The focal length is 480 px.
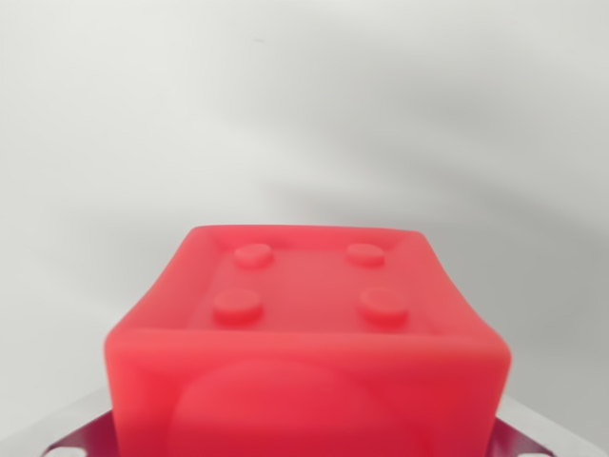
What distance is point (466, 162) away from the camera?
180mm

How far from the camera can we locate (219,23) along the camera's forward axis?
16.7cm

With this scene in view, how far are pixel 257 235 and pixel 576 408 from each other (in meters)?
0.182

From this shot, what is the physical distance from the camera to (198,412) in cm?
7.1

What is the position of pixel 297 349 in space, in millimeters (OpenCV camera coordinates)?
(-2, 17, 67)

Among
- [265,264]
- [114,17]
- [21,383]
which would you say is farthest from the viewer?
[21,383]

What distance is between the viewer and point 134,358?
0.221 ft

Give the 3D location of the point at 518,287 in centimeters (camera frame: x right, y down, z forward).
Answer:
(8.2, 2.3, 19.4)

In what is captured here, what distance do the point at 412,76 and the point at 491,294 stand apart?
0.300ft

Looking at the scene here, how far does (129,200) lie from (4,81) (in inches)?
2.32

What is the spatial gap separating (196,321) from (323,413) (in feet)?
0.076

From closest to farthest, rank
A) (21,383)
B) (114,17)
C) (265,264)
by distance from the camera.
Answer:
(265,264) < (114,17) < (21,383)

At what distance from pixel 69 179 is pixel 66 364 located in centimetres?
8.0

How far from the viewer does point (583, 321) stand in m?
0.198

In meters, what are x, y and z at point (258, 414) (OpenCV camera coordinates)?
(-0.008, 0.027, 0.071)

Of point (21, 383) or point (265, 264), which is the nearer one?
point (265, 264)

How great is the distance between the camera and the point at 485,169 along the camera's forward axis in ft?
0.592

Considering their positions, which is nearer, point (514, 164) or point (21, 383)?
point (514, 164)

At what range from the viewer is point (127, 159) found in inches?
7.09

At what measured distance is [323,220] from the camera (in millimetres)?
186

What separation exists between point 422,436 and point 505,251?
13.1 cm

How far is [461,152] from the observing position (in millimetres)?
179
